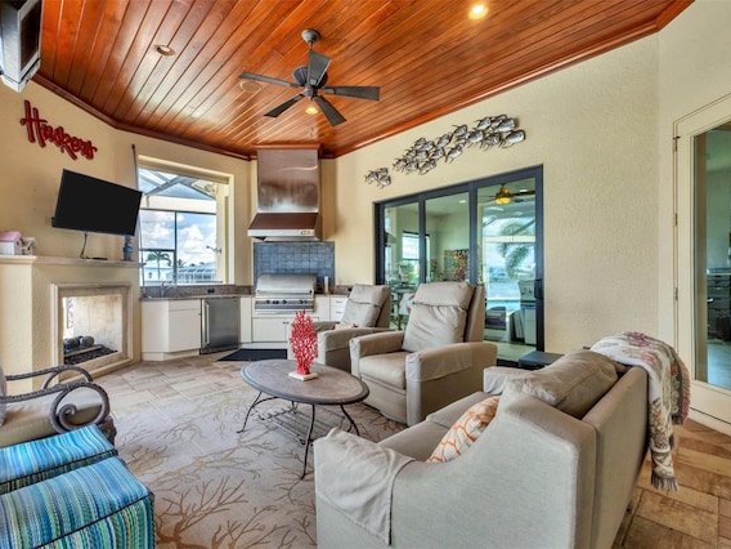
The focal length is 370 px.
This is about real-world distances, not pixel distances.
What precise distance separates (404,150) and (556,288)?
8.18 feet

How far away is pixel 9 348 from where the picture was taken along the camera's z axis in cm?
312

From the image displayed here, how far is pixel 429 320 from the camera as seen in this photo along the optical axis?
3.06m

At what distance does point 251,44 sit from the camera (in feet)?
9.61

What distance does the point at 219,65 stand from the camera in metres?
3.22

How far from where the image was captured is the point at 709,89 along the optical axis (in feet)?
8.30

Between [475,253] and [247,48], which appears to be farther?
[475,253]

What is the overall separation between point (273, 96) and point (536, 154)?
2.66 meters

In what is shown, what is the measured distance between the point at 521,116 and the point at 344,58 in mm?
1785

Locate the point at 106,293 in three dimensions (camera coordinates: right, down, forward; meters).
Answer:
(-2.88, 0.21, 4.10)

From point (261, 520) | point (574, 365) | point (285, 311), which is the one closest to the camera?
point (574, 365)

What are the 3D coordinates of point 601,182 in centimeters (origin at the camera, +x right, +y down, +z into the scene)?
(198, -77, 309)

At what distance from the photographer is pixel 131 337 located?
14.7 feet

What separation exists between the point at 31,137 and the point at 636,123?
5191mm

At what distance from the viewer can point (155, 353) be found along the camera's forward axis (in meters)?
4.65

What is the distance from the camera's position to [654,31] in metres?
2.84

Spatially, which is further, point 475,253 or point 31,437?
point 475,253

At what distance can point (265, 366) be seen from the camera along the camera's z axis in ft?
8.59

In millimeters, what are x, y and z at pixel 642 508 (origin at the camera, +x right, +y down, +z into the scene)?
(1279, 1077, 1705)

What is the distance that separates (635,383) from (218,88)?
403 centimetres

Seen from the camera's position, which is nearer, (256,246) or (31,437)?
(31,437)

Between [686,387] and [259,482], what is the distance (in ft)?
6.86

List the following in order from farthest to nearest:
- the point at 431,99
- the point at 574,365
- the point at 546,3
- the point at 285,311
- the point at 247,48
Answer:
the point at 285,311 > the point at 431,99 > the point at 247,48 > the point at 546,3 > the point at 574,365
